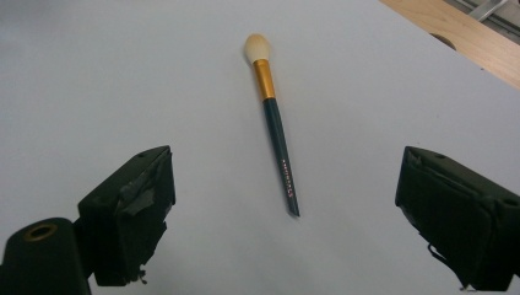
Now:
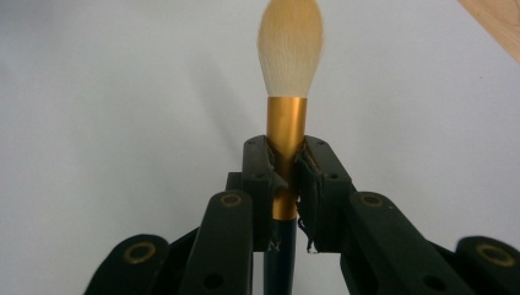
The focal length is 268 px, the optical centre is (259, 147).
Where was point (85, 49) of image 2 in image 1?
[79, 29]
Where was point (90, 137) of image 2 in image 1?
[91, 83]
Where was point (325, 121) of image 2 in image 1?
[269, 50]
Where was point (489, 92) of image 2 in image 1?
[372, 23]
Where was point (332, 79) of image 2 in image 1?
[269, 27]
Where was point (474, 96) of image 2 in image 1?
[363, 26]
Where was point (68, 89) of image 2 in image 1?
[68, 55]
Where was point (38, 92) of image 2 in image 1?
[42, 60]
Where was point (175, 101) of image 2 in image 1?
[157, 52]
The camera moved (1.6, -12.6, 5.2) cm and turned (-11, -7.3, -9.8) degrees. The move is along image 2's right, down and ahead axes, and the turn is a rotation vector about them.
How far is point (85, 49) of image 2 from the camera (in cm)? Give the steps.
Same point in image 1: (79, 29)
Lens distortion: small
Without the rotation = (79, 29) rotated by (11, 7.3, 9.8) degrees = (134, -56)
Shift in y = -56 - 49 = -105 px
Pixels from centre = -56 - 147 = -203 px
Depth = (focal length * move down - pixels from centre * move ahead) / shift = (268 * (-12.6) - (-203) * 5.2) / (-105) = (-3376.8 - (-1055.6)) / (-105) = -2321.2 / (-105) = 22.1 cm
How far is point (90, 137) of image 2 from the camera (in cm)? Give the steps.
Same point in image 1: (91, 83)
Lens distortion: small
Without the rotation = (91, 83) rotated by (11, 7.3, 9.8) degrees = (142, 6)
Shift in y = 6 - 137 = -131 px
Pixels from centre = 6 - 147 = -141 px
Depth = (focal length * move down - pixels from centre * move ahead) / shift = (268 * (-12.6) - (-141) * 5.2) / (-131) = (-3376.8 - (-733.2)) / (-131) = -2643.6 / (-131) = 20.2 cm
